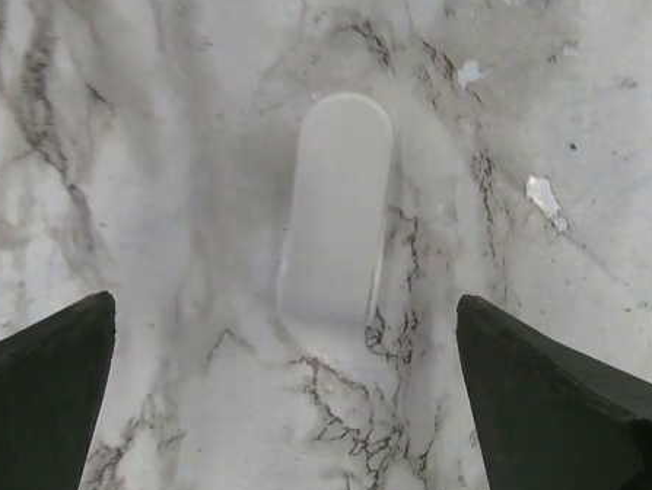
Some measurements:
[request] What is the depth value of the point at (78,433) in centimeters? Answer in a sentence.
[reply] Its depth is about 12.3 cm.
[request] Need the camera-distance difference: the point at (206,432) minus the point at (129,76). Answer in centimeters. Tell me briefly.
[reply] About 2.5 cm further away.
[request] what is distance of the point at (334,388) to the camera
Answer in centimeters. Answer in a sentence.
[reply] The depth is 18.8 cm.
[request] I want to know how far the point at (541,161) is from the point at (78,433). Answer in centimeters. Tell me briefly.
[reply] Roughly 14.1 cm.
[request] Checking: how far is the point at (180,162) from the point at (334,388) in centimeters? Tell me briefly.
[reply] About 8.7 cm, straight-line.
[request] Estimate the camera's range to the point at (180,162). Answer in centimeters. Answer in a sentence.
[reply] I'd estimate 17.4 cm.
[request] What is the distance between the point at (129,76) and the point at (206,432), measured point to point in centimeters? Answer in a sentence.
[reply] I get 11.9 cm.
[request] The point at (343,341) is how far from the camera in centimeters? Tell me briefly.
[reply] Roughly 18.4 cm from the viewpoint.
